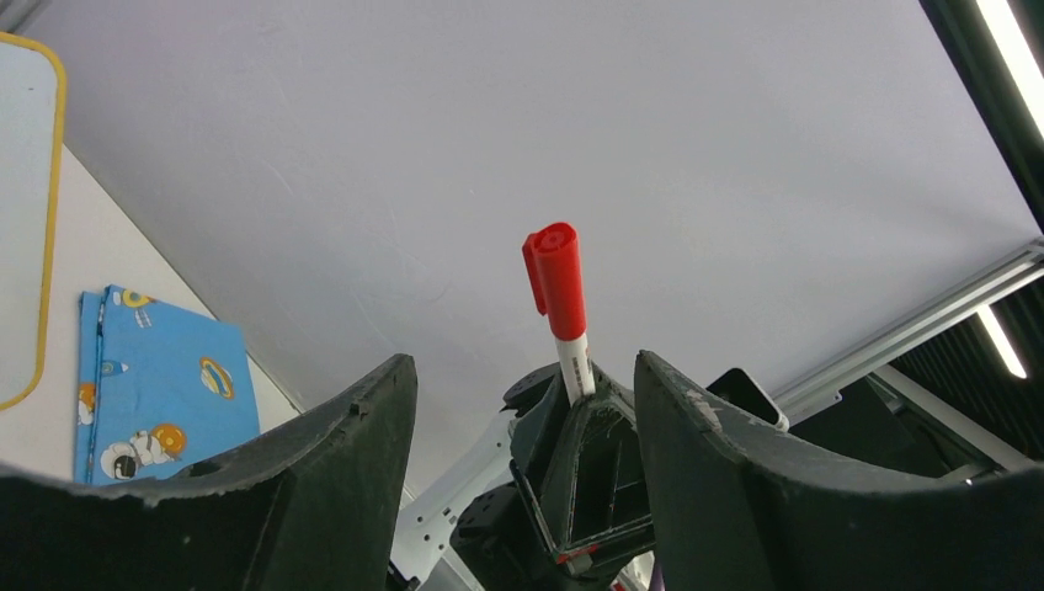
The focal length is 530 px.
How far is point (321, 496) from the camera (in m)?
0.082
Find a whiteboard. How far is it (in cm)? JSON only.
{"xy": [31, 68], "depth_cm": 35.4}
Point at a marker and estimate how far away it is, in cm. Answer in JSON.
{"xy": [553, 245], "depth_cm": 13.1}
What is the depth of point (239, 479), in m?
0.067
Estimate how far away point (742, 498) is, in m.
0.070
